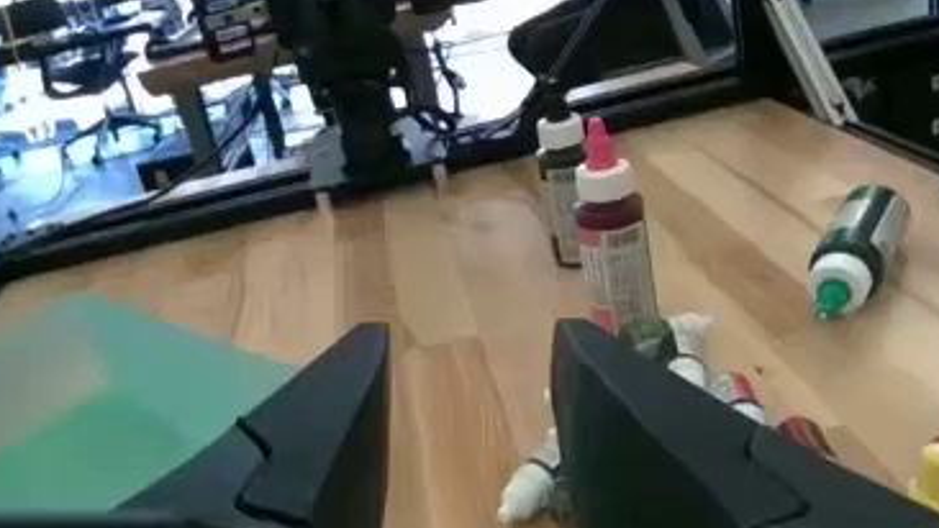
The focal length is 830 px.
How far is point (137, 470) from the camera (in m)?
0.433
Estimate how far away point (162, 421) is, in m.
0.471
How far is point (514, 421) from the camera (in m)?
0.399
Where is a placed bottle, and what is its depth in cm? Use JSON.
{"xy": [614, 249], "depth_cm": 41.5}
